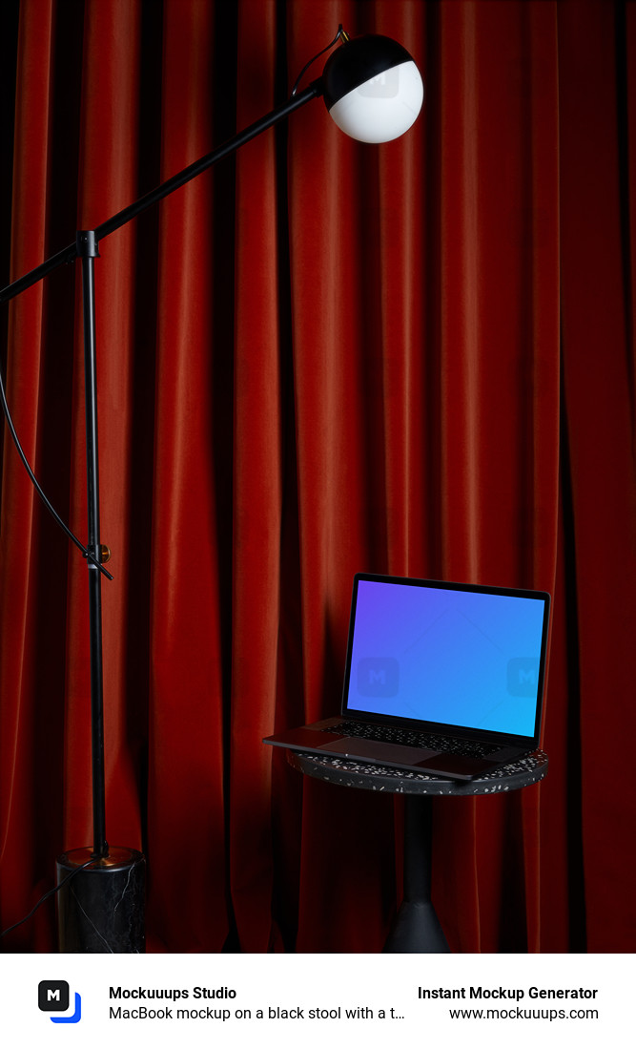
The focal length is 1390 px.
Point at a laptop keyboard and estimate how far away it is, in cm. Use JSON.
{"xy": [415, 738], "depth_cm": 226.2}
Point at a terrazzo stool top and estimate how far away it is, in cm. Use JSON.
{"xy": [417, 780], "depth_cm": 205.2}
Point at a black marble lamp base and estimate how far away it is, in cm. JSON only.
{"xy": [102, 903], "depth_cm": 214.3}
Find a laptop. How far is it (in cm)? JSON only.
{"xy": [437, 678], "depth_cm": 230.9}
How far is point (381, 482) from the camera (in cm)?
252.2
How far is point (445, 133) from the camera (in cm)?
250.1
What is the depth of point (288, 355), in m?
2.567
